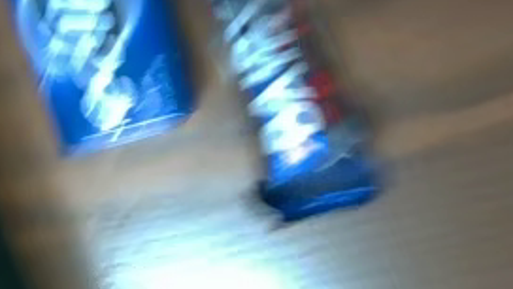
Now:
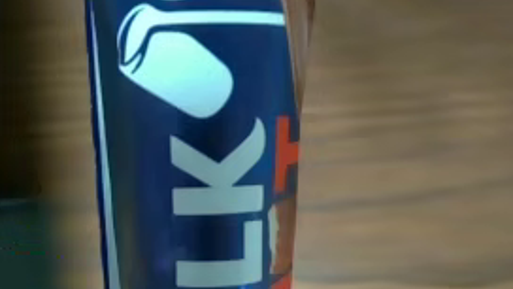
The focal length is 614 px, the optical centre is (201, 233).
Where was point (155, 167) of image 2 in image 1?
moved
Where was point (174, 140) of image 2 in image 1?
moved
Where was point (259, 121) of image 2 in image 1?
moved
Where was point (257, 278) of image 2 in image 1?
moved
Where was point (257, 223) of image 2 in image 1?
moved
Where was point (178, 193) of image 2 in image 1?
moved
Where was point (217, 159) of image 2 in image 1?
moved
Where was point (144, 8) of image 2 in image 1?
moved
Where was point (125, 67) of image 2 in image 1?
moved
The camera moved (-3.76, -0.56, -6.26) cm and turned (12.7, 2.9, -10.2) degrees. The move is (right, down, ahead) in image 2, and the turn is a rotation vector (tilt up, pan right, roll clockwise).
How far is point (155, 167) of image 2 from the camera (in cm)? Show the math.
In image 1: it moved, so can't triangulate
Estimated depth ~ 6.0 cm
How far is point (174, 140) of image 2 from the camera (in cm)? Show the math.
In image 1: it moved, so can't triangulate
Estimated depth ~ 5.9 cm
